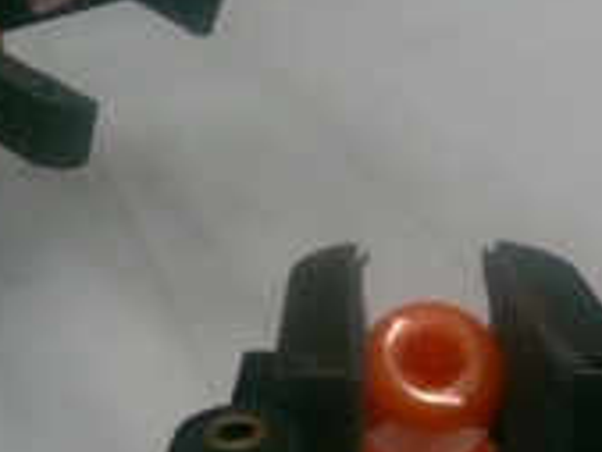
**Question:** Say the depth of the spot at pixel x=464, y=425.
**Answer:** 89 mm.

**Question:** I'd like the distance from the camera to the spot at pixel x=158, y=247.
**Answer:** 291 mm.

**Question:** Let me know the depth of the spot at pixel x=87, y=307.
**Answer:** 271 mm.

**Question:** Please determine whether the spot at pixel x=482, y=179 is closer to the camera than the spot at pixel x=112, y=101.
**Answer:** Yes.

**Question:** Distance from the spot at pixel x=532, y=240 to the spot at pixel x=500, y=183?
**Answer:** 35 mm.

